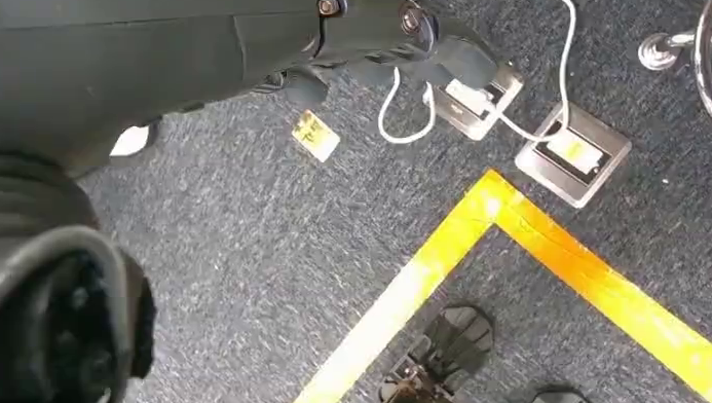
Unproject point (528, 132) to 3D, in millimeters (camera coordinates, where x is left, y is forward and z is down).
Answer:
(-172, 428, -69)

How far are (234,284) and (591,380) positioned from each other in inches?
16.40

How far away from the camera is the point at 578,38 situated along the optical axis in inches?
16.00

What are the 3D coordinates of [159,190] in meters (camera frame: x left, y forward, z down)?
(0.267, 0.615, -0.015)

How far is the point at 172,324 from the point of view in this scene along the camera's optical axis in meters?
0.611

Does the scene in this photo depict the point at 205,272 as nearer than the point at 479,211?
No

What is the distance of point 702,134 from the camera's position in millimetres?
373

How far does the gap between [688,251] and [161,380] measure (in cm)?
65.1

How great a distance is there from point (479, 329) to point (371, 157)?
0.708 feet

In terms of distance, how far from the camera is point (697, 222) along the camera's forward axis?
37.5 cm

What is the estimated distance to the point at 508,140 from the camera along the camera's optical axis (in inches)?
17.18

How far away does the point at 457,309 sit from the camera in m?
0.457

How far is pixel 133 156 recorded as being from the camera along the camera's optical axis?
635 millimetres

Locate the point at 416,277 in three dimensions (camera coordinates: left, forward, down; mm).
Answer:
(-67, 479, 82)

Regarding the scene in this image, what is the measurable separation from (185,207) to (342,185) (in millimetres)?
231

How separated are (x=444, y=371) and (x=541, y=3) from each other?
382mm

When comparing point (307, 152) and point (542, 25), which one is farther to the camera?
point (307, 152)

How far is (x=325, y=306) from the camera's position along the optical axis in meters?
0.522

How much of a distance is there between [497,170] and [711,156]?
7.32 inches

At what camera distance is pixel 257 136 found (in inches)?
21.63
